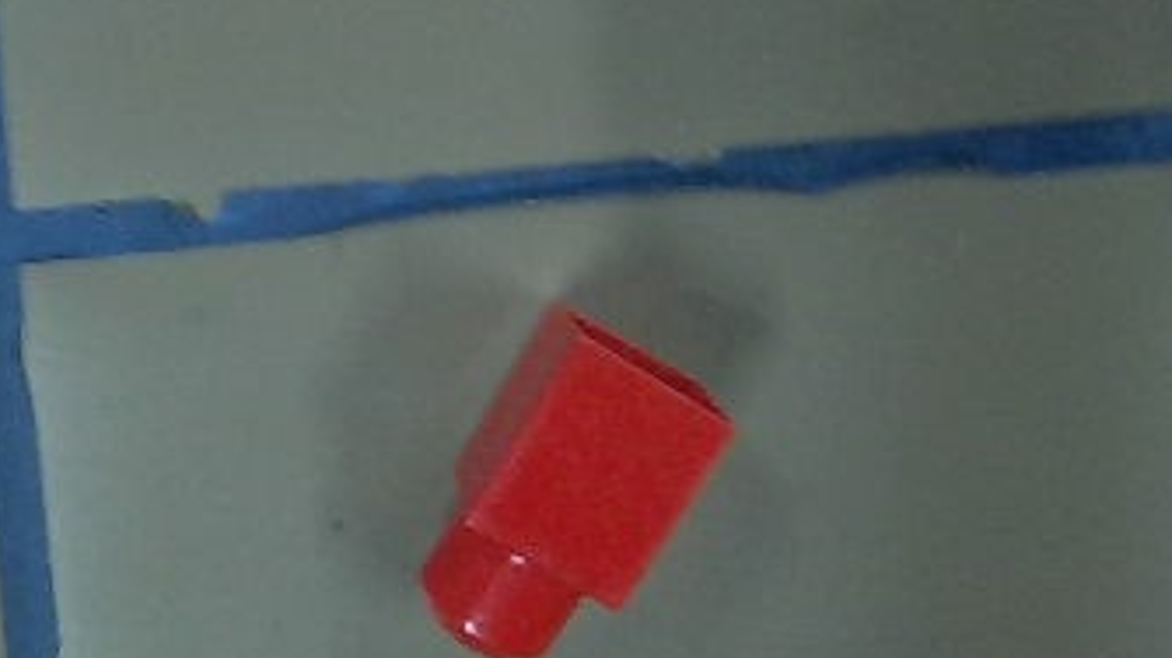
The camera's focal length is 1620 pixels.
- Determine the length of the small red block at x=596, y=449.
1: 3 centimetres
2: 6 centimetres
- 2
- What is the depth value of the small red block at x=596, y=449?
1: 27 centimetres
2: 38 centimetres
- 1
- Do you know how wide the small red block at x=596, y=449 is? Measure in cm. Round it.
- 4 centimetres.
